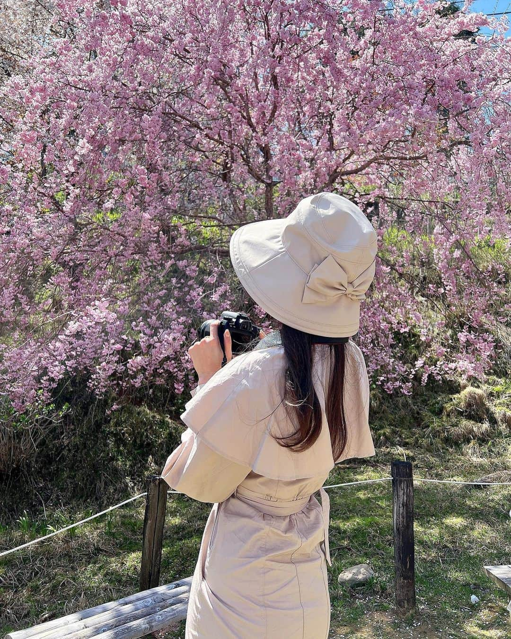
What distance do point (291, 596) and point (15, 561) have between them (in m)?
3.27

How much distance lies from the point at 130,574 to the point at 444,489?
2572 millimetres

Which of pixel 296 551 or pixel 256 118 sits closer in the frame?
pixel 296 551

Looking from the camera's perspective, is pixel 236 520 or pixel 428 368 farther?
pixel 428 368

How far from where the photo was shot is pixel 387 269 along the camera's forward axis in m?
4.61

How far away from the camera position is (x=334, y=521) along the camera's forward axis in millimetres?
4195

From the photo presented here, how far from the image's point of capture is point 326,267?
1143 mm

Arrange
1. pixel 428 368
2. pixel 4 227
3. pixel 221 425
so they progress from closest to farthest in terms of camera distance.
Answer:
pixel 221 425 < pixel 4 227 < pixel 428 368

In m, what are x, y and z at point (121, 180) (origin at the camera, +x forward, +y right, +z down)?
(3.58, -0.83, -0.86)

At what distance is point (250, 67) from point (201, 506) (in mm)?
3243

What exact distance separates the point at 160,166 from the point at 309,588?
122 inches

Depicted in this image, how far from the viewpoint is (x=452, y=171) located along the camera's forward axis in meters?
3.92

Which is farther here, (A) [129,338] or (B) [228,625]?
(A) [129,338]

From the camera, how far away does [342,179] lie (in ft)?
14.5

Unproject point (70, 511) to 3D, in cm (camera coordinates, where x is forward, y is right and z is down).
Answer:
(448, -143, 148)

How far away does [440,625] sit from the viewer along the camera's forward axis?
9.65ft

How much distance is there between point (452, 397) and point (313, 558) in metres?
5.13

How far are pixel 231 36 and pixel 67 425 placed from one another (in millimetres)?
3352

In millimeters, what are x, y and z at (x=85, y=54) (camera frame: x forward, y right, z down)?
(3748, -1094, -1708)

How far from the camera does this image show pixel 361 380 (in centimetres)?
130

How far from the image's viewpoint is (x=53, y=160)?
3.50m

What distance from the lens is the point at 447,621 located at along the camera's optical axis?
2980 mm

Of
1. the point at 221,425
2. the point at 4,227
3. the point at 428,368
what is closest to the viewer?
the point at 221,425
